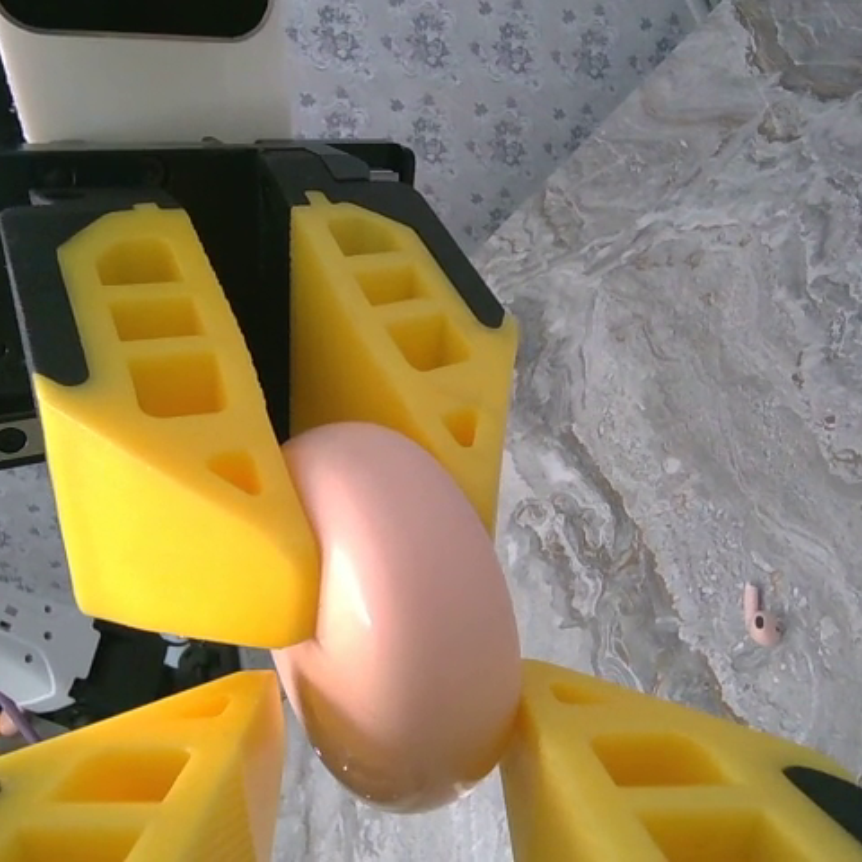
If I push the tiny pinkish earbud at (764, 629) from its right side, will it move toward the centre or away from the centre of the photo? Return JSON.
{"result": "toward the centre"}
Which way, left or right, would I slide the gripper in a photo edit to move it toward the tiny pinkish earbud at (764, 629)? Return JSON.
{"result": "right"}
